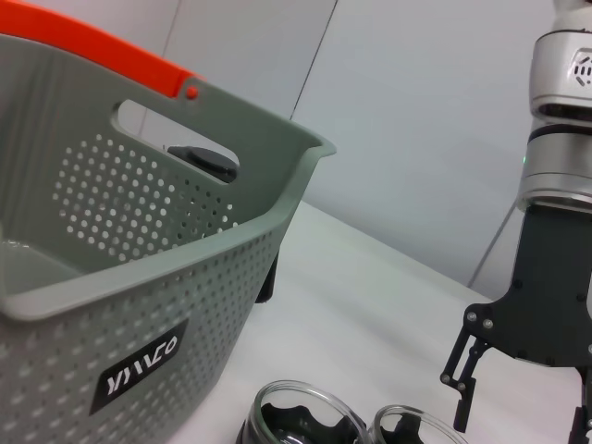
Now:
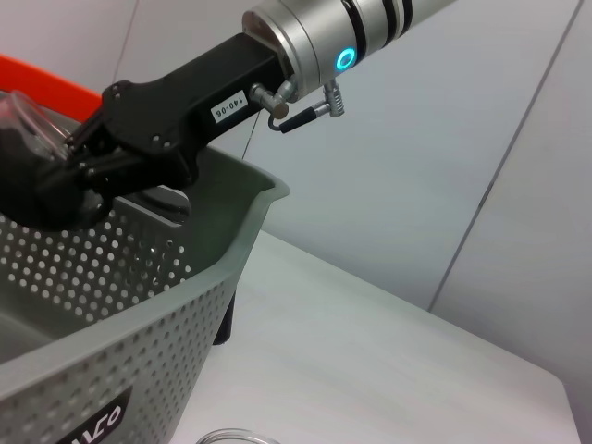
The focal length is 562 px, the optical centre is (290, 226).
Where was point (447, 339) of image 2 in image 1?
hidden
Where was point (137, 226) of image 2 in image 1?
[188, 183]
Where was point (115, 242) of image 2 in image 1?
[167, 199]
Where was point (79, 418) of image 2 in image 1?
[141, 341]
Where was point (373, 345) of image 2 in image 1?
[411, 314]
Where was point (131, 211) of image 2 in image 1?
[182, 168]
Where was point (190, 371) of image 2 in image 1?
[237, 318]
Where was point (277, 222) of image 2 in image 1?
[318, 193]
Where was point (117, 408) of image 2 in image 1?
[174, 338]
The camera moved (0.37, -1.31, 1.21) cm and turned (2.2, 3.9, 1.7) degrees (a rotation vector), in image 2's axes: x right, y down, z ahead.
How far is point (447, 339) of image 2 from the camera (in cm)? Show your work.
In image 1: hidden, so can't triangulate
Depth ≈ 77.3 cm
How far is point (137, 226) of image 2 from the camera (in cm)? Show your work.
In image 1: (188, 183)
Lens distortion: small
Without the rotation = (188, 183) rotated by (-2.2, -3.9, -1.7) degrees = (147, 208)
Disparity in y = 208 − 226 = -18 px
Pixels from centre = 208 − 226 = -18 px
Depth = (focal length × move down − pixels from centre × move ahead) / disparity = (562 × (-1.31) − (-18) × 1.21) / (-18) = (-736.22 − (-21.78)) / (-18) = -714.44 / (-18) = 39.7 cm
